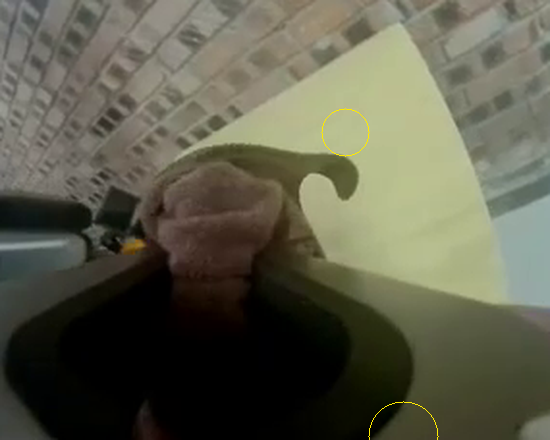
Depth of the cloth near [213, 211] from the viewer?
~3.9 inches
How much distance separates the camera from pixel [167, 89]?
~21.3 inches
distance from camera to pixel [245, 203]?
~4.0 inches
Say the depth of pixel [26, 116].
~26.8 inches
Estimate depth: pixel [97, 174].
~36.1 inches
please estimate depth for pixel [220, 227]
~3.7 inches
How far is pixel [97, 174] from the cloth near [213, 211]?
~40.3 inches
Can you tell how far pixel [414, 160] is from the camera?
~11.5 inches
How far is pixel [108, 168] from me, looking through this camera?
~34.2 inches
